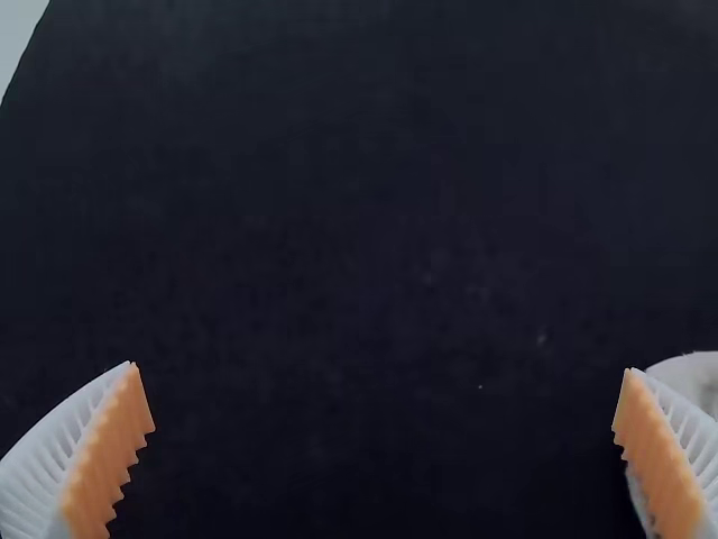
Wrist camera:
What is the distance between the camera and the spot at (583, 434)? 230 mm
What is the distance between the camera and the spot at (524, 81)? 373 mm
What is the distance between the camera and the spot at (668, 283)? 281 mm
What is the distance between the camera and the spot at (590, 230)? 297 mm
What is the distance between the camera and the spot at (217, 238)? 274 mm
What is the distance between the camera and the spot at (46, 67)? 361 mm
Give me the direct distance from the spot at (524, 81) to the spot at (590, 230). 129 mm
